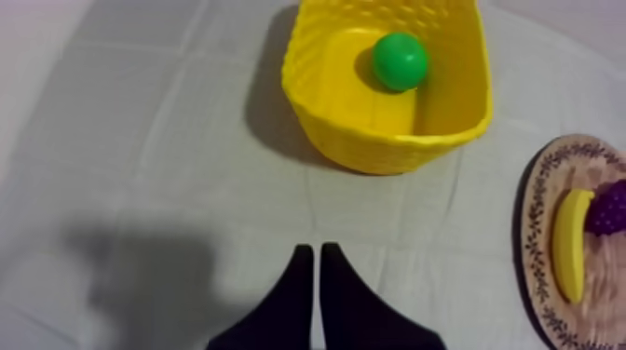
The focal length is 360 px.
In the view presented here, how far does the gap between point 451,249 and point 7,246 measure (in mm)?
525

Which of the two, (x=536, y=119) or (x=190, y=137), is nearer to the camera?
(x=190, y=137)

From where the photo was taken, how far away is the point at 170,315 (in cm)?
31.6

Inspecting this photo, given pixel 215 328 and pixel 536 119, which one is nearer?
pixel 215 328

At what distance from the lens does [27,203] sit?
0.341 metres

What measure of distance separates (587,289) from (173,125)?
0.557m

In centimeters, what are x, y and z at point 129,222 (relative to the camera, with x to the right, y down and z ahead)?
(-19.5, 4.7, 34.8)

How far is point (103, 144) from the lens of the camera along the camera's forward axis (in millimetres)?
377

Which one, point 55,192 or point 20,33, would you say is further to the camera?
point 20,33

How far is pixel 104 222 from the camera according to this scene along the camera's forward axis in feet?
1.129

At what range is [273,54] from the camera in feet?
1.422

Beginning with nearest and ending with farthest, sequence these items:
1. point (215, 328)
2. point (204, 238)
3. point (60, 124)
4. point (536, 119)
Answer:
point (215, 328) < point (204, 238) < point (60, 124) < point (536, 119)

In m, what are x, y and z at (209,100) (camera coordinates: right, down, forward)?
(-0.122, -0.092, 0.406)

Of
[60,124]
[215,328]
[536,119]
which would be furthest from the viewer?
[536,119]

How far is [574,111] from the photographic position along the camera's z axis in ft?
1.463

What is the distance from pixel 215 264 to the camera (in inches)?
13.39

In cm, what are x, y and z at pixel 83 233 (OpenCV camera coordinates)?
(-25.4, 6.1, 33.7)

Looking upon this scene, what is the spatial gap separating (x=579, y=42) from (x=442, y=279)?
0.527m

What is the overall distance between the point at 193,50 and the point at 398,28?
26.9cm

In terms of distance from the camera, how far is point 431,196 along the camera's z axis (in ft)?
1.258

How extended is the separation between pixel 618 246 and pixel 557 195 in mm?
148

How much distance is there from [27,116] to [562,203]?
729 mm

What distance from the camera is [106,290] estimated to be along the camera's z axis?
31.7 centimetres
